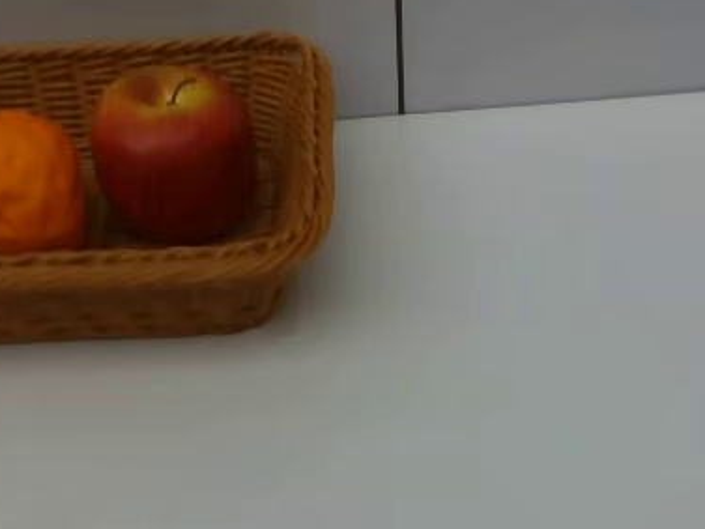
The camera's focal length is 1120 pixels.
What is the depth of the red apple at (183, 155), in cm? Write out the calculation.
Real size ≈ 7.9 cm
Endpoints: (92, 155), (255, 155)
Size in the image = 255 − 92 = 163 px
Depth = focal length × real size / size in the image = 1120 × 7.9 / 163 = 54.3 cm
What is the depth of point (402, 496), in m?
0.476
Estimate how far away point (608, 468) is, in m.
0.480
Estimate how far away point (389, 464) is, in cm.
48.9
